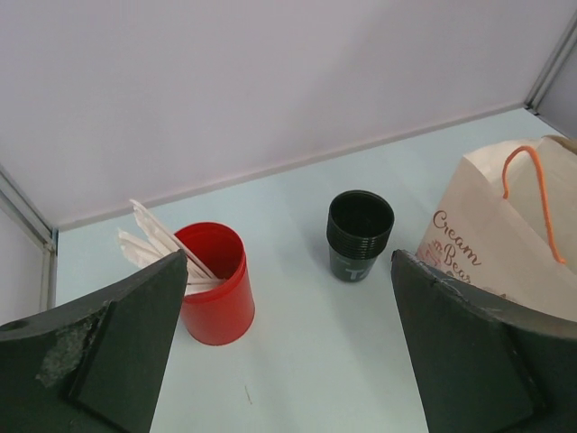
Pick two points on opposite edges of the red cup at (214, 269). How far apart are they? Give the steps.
True size ~ 17.4 cm
Edges: (212, 223), (219, 344)
Apparent size = sqrt((219 - 212)**2 + (344 - 223)**2) = 121 px
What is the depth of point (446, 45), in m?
0.703
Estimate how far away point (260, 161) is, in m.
0.729
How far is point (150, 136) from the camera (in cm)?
60.0
